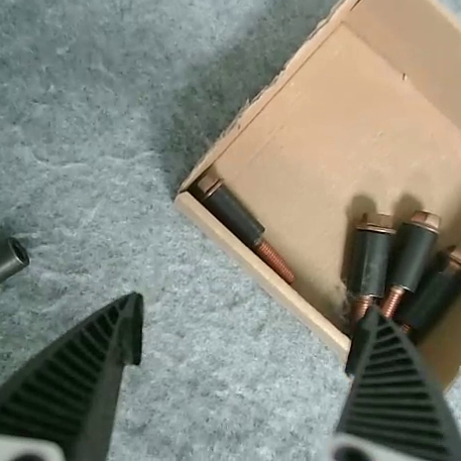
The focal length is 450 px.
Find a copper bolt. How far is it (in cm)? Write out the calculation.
Location: (272, 255)
Endpoints: (257, 243), (294, 279)
Apparent span = sqrt((294 - 257)^2 + (279 - 243)^2) = 52 px
Actual span ≈ 2.9 cm
Depth = focal length * actual span / apparent span = 450 * 2.9 / 52 = 25.1 cm
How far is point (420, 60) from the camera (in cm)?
23.6
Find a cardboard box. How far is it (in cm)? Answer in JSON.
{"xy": [367, 124], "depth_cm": 25.2}
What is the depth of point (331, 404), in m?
0.249
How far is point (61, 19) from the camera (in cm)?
24.6
